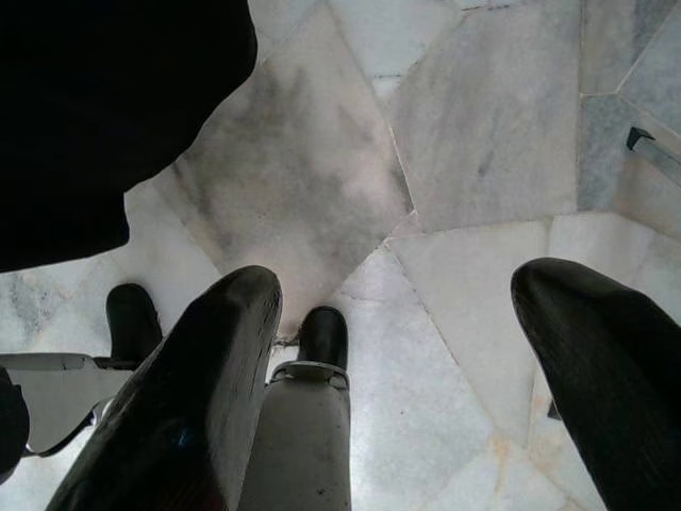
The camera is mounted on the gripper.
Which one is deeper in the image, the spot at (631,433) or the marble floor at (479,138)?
The marble floor at (479,138) is farther.
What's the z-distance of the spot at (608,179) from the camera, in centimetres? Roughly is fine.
About 61 centimetres.
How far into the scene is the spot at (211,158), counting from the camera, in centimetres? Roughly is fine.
That's 62 centimetres.
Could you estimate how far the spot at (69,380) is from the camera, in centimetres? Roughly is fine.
Approximately 39 centimetres.
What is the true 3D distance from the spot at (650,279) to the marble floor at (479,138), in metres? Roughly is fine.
They're about 0.33 metres apart.
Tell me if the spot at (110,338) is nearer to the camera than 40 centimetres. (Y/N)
N
